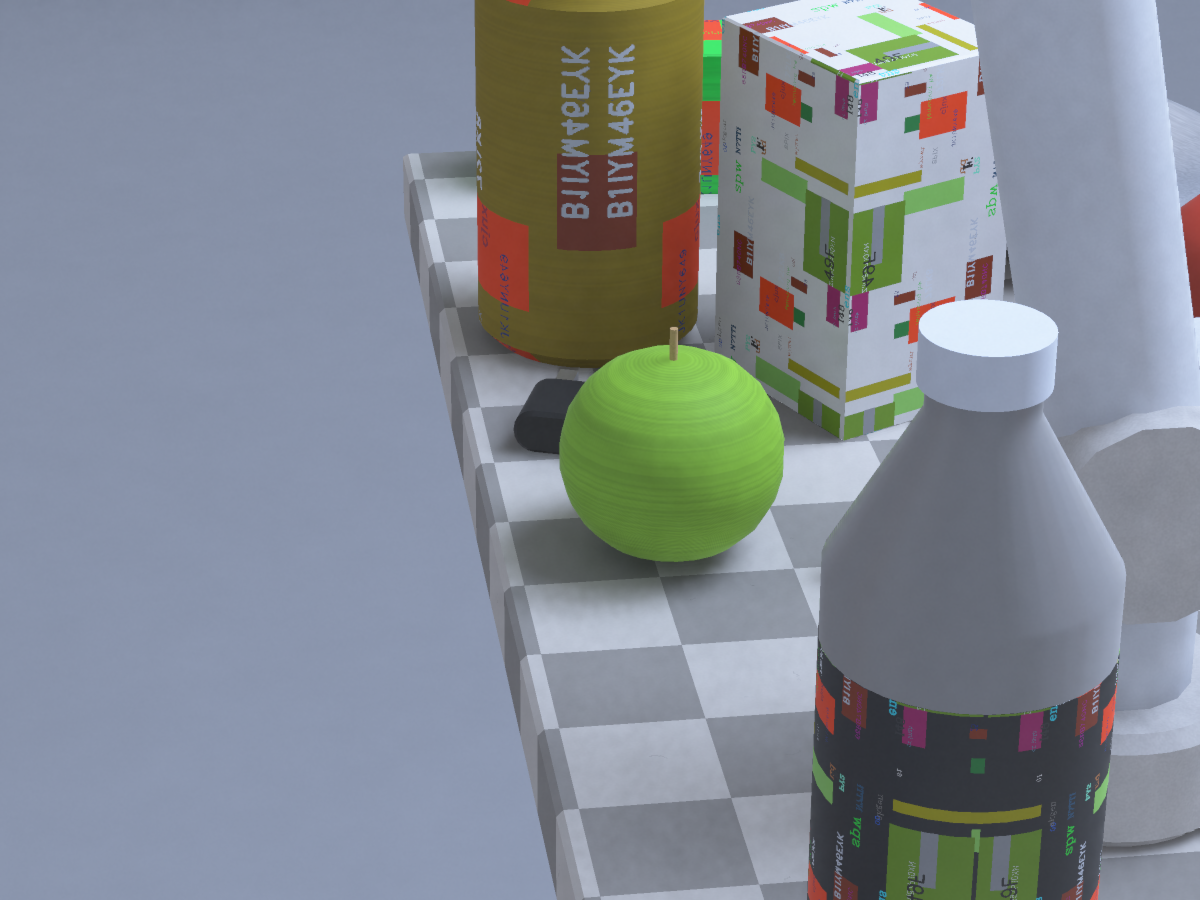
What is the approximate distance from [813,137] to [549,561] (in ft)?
0.55

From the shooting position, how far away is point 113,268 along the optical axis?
298.4cm

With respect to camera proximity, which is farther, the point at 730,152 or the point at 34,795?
the point at 34,795

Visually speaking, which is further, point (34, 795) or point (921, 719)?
point (34, 795)

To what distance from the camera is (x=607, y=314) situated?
1113mm

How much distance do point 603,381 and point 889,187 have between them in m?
0.13

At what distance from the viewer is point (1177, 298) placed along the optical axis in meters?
0.81

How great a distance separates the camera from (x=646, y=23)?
107.1 cm

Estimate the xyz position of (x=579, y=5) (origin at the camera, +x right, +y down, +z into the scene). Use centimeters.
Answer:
(-0.7, -14.6, 106.5)

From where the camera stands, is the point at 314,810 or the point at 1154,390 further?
the point at 314,810

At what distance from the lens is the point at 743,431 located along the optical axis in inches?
38.25

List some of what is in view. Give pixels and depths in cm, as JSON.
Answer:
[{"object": "bottle", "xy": [967, 642], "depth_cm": 69.6}]

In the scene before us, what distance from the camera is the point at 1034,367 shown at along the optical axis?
0.69 metres

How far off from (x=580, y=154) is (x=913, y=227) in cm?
11.6

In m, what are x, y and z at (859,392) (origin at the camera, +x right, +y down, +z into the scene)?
(0.086, -0.019, 1.072)

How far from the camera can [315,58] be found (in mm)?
3496

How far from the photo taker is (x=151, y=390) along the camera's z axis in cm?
275.2

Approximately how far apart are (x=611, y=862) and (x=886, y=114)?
293 mm
